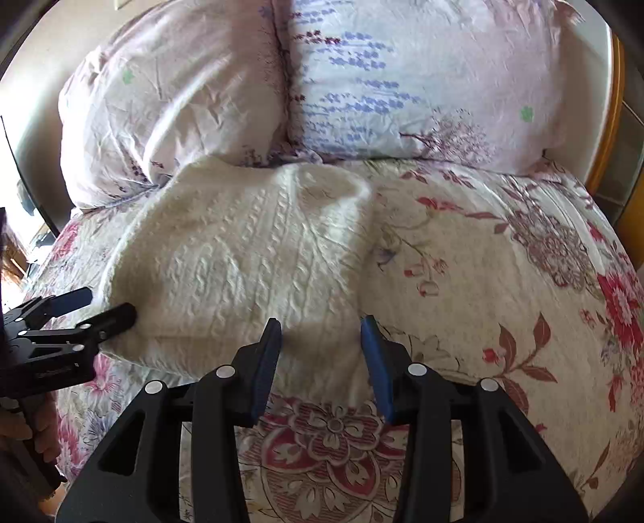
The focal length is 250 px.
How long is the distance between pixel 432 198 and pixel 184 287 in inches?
9.90

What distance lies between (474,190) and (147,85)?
0.440 m

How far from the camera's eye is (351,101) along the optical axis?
9.64 inches

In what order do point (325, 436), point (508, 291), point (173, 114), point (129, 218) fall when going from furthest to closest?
point (129, 218) → point (173, 114) → point (508, 291) → point (325, 436)

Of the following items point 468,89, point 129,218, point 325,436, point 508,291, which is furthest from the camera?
point 129,218

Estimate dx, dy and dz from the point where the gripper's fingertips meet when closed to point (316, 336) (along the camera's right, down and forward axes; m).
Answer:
(-0.003, 0.002, -0.006)

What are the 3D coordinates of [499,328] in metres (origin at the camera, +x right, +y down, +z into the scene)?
(0.135, 0.051, 0.148)

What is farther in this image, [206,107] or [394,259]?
[206,107]

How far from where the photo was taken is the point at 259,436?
0.122m

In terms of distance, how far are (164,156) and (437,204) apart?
355 mm

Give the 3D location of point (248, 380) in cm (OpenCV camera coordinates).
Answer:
(-2.5, 4.0, 7.4)

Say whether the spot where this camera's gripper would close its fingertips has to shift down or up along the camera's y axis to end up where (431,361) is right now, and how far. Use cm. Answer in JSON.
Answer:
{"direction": "down", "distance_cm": 3.0}

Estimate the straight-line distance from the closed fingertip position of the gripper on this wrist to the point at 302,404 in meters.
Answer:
0.055

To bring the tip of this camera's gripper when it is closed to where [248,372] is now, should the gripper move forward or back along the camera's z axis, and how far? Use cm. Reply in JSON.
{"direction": "back", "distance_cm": 5.1}

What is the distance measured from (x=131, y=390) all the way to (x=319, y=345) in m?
0.157

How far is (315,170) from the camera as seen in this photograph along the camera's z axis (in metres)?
0.224

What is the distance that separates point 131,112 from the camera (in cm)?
21.9

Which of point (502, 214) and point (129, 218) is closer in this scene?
point (502, 214)

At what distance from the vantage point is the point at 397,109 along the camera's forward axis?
0.235 m

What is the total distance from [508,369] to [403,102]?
276 millimetres

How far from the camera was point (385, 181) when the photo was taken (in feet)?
0.915

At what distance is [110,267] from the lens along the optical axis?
14.2cm

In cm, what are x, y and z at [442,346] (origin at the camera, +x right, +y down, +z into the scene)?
(8.3, 5.9, 14.8)

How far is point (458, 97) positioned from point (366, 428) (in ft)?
1.043

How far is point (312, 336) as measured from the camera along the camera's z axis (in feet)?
0.406

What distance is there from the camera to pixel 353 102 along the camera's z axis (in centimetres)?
24.5

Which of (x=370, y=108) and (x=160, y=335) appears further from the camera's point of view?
(x=370, y=108)
